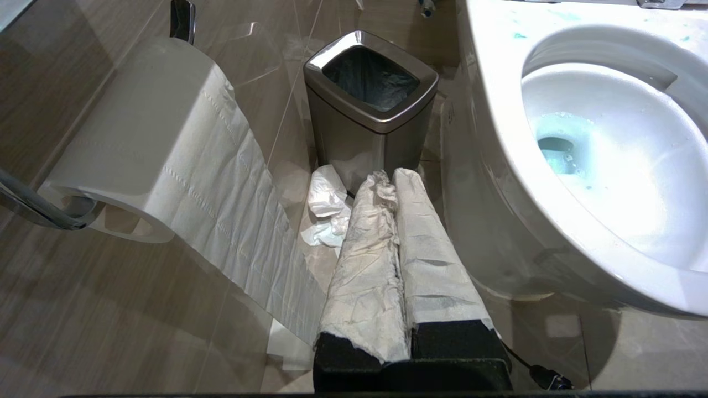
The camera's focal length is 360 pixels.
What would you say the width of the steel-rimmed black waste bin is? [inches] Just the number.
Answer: 9.7
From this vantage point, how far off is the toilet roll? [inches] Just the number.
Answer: 6.9
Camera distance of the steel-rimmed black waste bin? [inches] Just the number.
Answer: 24.2
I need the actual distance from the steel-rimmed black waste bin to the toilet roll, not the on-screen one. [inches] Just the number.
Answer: 18.8
